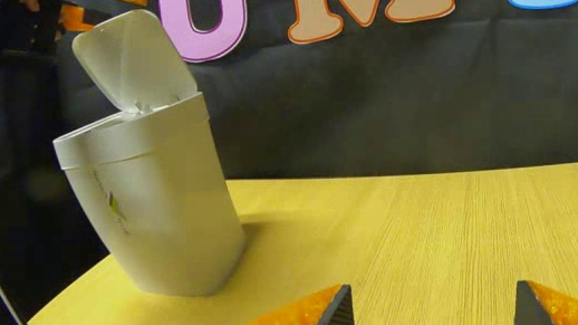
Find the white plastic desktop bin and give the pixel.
(152, 201)
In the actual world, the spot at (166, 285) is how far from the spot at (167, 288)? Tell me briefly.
The straight-line distance between the spot at (166, 285) and the spot at (167, 288) is 0.7 centimetres.
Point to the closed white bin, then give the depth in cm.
This image doesn't seem to have a closed white bin in it.
